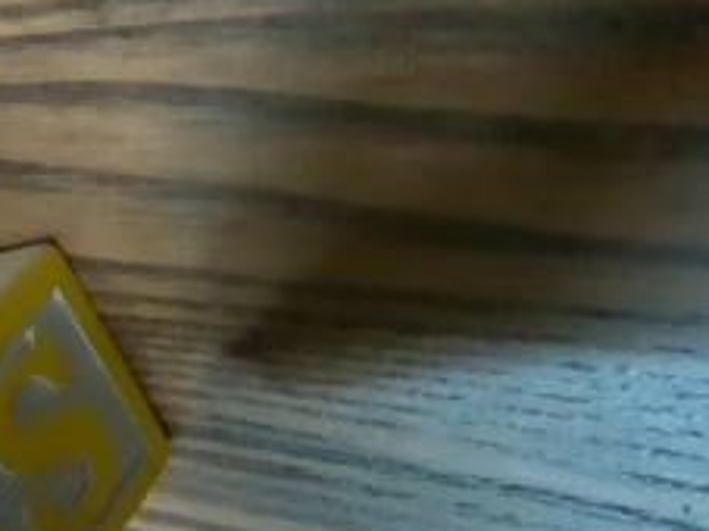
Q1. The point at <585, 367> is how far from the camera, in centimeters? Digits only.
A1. 9.1

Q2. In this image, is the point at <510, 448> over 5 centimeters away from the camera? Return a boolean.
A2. True

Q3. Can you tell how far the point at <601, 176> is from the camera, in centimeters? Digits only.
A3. 8.0

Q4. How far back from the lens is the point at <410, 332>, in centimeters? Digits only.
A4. 9.4

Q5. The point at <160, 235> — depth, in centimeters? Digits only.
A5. 9.7

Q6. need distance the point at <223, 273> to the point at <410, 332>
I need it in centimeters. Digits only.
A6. 1.8

